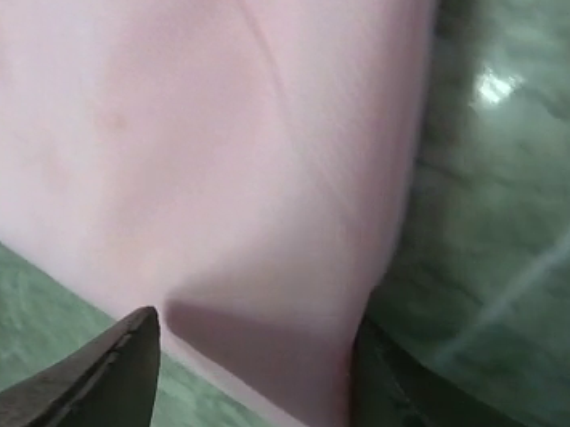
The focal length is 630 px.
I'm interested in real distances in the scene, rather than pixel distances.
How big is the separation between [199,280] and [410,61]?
74 mm

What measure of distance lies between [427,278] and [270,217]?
0.116 feet

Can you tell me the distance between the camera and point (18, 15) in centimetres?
17.6

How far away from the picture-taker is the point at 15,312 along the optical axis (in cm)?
31.0

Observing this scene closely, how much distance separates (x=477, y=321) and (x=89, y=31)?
113 millimetres

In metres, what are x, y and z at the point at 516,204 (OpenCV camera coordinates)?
(0.041, -0.001, 0.112)

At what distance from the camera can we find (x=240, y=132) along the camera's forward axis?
0.137 metres

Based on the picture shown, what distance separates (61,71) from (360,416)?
119 millimetres

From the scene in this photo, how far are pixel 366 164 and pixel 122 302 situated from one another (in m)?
0.092

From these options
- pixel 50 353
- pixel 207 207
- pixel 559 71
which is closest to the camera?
pixel 559 71

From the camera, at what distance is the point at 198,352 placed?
0.534 ft

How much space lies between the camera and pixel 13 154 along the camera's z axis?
0.197m

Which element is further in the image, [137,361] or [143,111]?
[143,111]

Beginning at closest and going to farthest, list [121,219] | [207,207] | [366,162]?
[366,162] → [207,207] → [121,219]

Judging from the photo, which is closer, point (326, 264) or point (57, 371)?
point (57, 371)

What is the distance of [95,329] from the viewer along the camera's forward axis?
252 mm

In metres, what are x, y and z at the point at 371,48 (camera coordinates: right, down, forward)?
(0.015, -0.028, 0.111)

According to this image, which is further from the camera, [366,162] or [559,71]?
[366,162]

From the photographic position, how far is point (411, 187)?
0.125m

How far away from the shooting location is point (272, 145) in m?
0.132

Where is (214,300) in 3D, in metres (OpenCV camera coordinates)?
(-0.017, 0.021, 0.153)

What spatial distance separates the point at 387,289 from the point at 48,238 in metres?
0.113

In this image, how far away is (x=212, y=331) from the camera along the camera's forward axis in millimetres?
157
